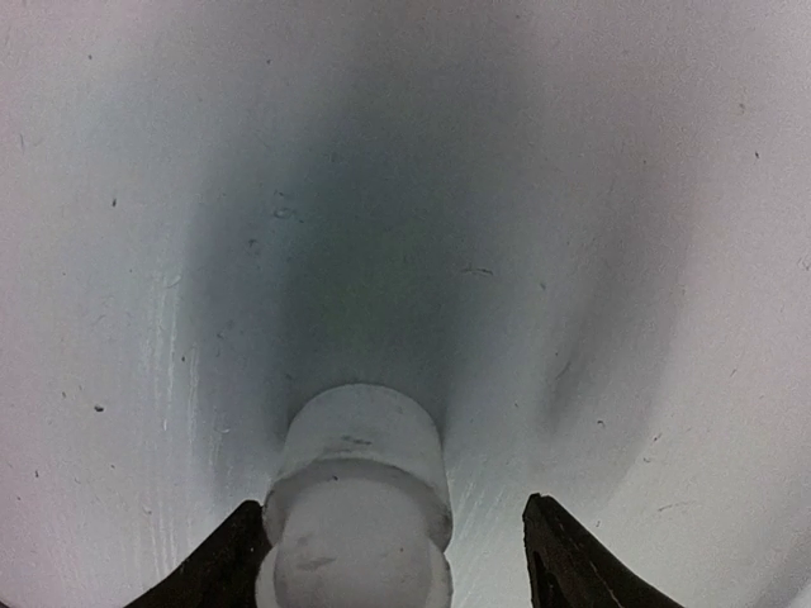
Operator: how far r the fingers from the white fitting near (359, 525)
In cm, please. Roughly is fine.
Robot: 4 cm
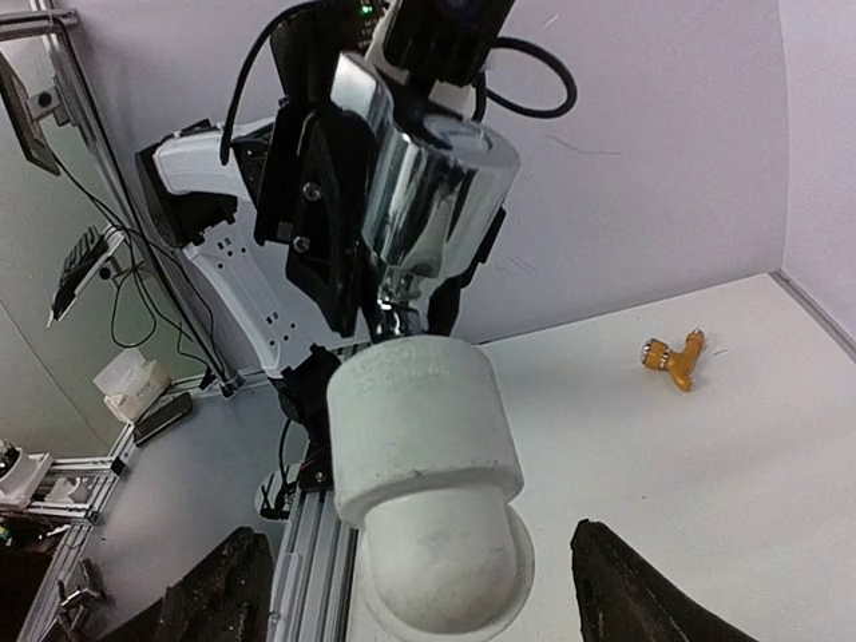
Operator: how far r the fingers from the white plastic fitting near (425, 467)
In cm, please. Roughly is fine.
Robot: 3 cm
